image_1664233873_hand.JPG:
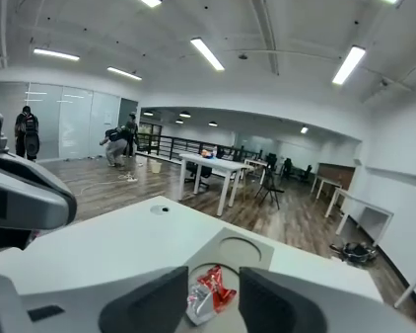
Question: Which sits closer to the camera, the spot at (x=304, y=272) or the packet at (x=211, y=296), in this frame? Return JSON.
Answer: {"result": "packet at (x=211, y=296)"}

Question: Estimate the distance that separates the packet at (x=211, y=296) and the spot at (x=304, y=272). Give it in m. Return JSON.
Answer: {"result_m": 0.29}

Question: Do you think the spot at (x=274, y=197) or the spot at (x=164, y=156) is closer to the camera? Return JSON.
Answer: {"result": "spot at (x=274, y=197)"}

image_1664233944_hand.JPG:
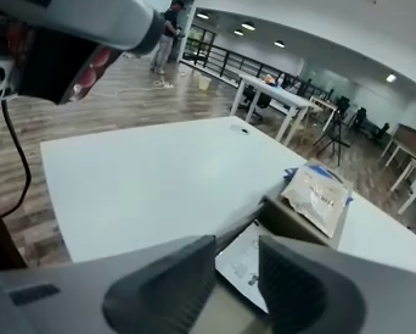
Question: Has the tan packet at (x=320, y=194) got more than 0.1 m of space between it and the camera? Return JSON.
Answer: {"result": true}

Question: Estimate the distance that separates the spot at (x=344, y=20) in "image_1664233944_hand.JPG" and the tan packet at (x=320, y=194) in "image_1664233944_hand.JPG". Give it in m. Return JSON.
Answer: {"result_m": 4.88}

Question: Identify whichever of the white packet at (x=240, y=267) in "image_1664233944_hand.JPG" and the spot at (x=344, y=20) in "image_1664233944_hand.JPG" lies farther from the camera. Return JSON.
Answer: {"result": "spot at (x=344, y=20) in \"image_1664233944_hand.JPG\""}

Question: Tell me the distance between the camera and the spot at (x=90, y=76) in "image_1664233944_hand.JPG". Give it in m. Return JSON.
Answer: {"result_m": 0.11}

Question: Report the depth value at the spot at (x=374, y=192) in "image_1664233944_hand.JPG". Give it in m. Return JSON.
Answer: {"result_m": 2.24}

